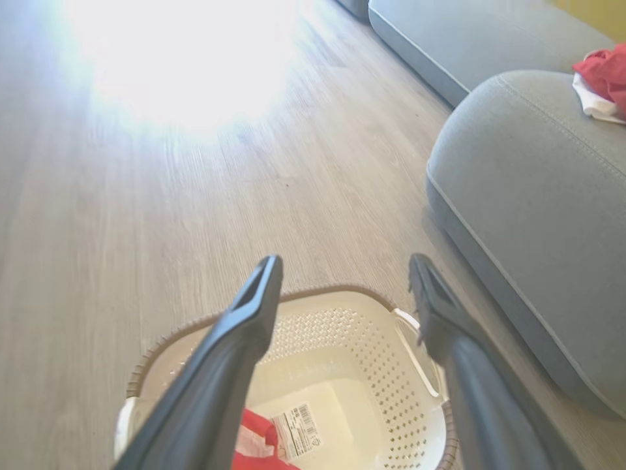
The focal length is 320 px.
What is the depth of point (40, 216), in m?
0.534
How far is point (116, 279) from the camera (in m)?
0.499
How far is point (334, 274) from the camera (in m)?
0.599
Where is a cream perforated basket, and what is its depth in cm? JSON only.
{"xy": [345, 364], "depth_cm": 47.9}
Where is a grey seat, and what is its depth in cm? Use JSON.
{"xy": [608, 224], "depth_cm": 39.1}
